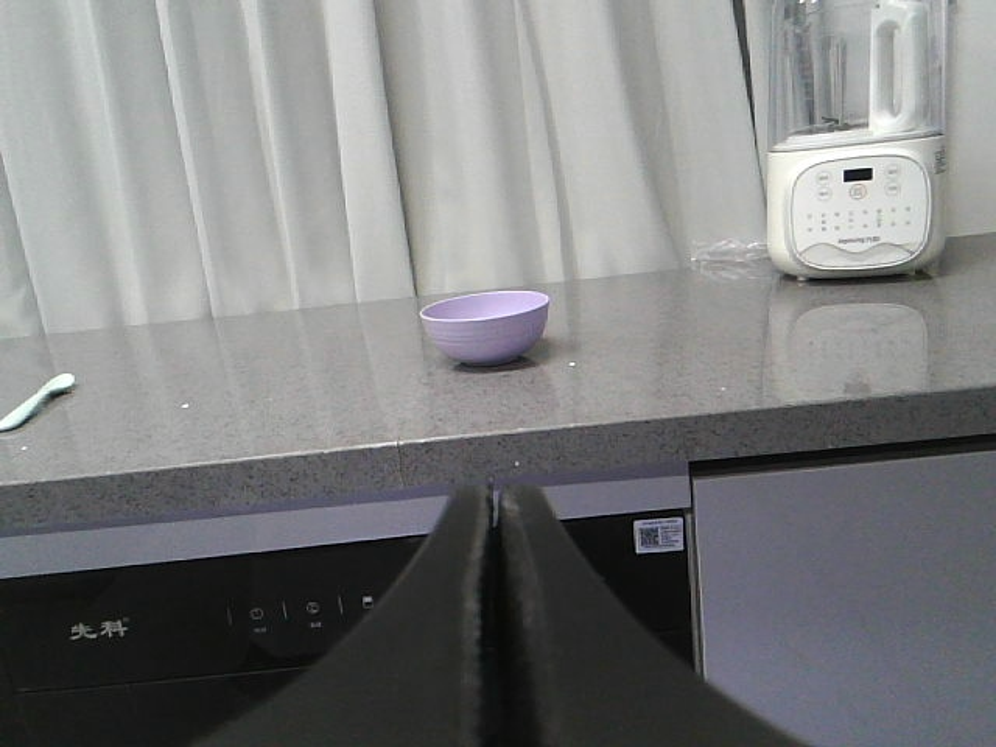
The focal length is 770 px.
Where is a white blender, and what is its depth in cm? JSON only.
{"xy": [856, 140], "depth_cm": 95.0}
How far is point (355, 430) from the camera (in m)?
0.637
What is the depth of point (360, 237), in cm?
119.4
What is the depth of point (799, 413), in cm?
58.6
